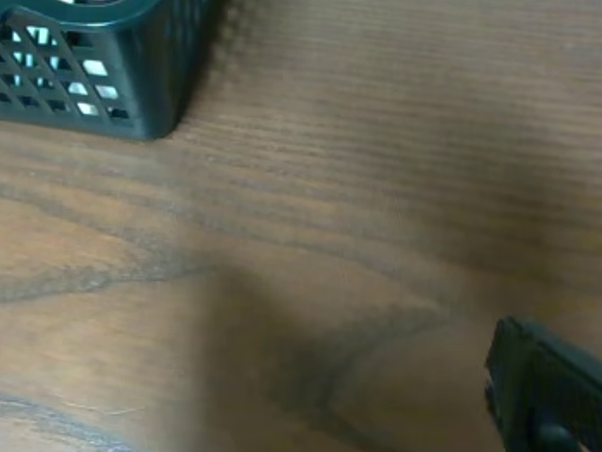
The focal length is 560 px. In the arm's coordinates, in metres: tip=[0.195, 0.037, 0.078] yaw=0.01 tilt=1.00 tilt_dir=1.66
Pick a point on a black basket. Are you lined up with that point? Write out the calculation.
Black basket: pixel (26, 57)
Where the gripper would land if lowered straight down: (254, 421)
Offset right in the picture ≈ -0.068 m
Offset up in the picture ≈ 0.100 m
Picture right, in the arm's axes = (cos(yaw), sin(yaw)) = (cos(0.01), sin(0.01)) = (1.000, 0.010)
Picture up, in the arm's axes = (-sin(yaw), cos(yaw)) = (-0.010, 1.000)
Move = offset right × picture right + offset up × picture up = -0.068 × (1.000, 0.010) + 0.100 × (-0.010, 1.000) = (-0.069, 0.099) m
Goal = tip + move = (0.195, 0.037) + (-0.069, 0.099) = (0.126, 0.136) m
Length of the move = √((-0.069)² + 0.099²) = 0.121 m
Lined up (within 0.02 m)? 0.121 ≥ 0.02, so no
